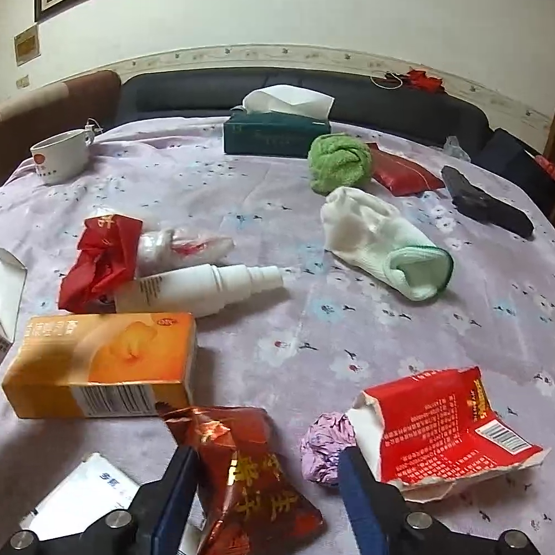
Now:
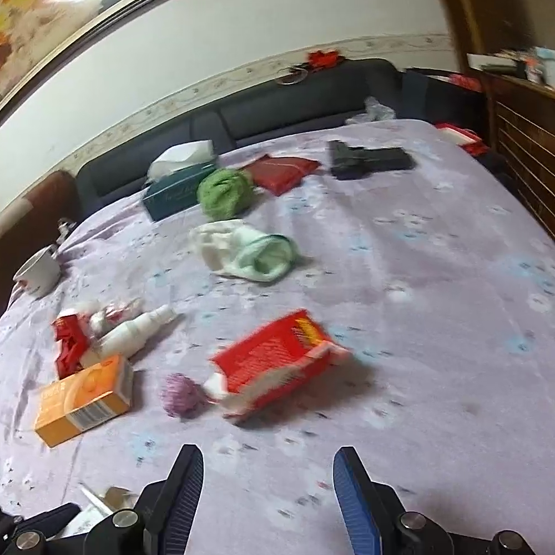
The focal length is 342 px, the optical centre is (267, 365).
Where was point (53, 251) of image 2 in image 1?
[88, 138]
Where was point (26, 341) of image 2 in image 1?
[16, 231]
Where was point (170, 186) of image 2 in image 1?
[266, 124]
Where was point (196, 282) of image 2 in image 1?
[302, 252]
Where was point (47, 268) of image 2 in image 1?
[74, 153]
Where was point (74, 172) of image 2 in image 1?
[124, 78]
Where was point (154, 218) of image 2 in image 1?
[227, 150]
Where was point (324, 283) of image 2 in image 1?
[475, 336]
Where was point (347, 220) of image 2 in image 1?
[485, 267]
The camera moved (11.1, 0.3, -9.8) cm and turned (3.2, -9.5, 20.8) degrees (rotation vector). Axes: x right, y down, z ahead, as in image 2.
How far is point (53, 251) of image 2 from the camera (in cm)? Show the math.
Same point in image 1: (88, 138)
Lens distortion: too large to triangulate
Depth ~ 55.3 cm
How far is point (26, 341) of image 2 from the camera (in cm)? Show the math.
Same point in image 1: (16, 231)
Lens distortion: too large to triangulate
Depth ~ 43.2 cm
